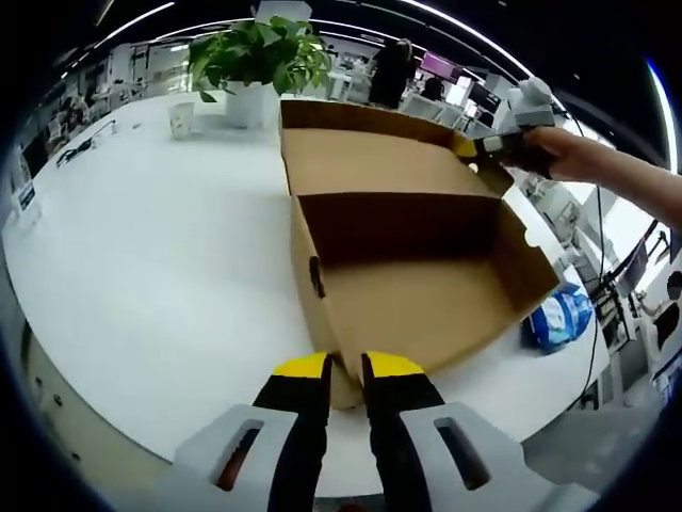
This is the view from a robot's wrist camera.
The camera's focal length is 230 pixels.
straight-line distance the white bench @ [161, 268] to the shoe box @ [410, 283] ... 27.6 centimetres
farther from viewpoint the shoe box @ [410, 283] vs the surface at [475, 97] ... the surface at [475, 97]
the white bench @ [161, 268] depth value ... 18.3 centimetres
